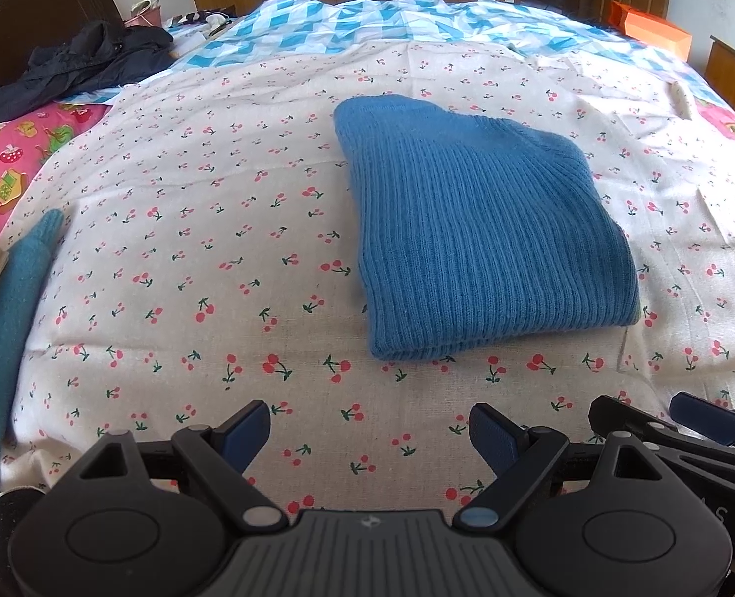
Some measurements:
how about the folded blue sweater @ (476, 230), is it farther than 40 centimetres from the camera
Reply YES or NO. NO
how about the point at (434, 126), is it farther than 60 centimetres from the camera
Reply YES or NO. NO
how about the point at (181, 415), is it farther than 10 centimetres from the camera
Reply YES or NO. YES
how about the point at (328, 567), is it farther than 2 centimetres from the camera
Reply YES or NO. YES
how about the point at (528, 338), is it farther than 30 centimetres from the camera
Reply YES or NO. NO
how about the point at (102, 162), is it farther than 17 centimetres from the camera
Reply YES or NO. YES
